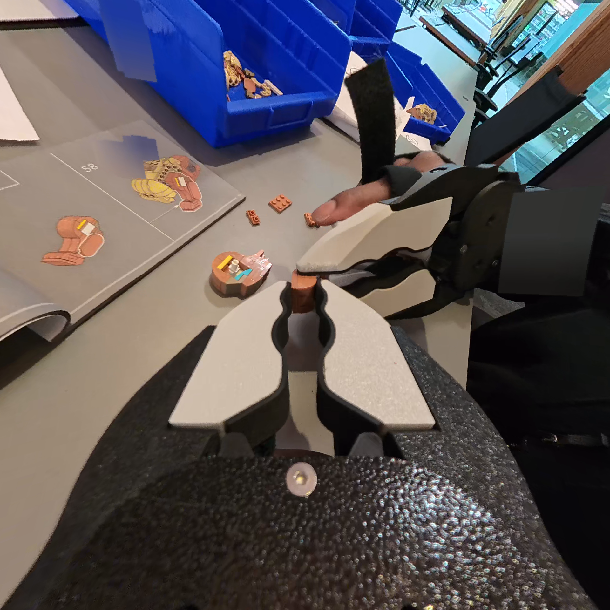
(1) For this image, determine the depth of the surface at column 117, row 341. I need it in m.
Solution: It's roughly 0.164 m from the lens.
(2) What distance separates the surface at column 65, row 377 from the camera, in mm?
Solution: I'd say 146 mm.
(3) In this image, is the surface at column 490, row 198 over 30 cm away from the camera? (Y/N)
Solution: N
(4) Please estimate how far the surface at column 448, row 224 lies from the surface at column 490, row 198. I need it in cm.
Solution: 2.6 cm or so.
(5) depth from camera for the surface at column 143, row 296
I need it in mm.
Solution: It's roughly 183 mm from the lens.
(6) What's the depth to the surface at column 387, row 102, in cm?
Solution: 14.8 cm.
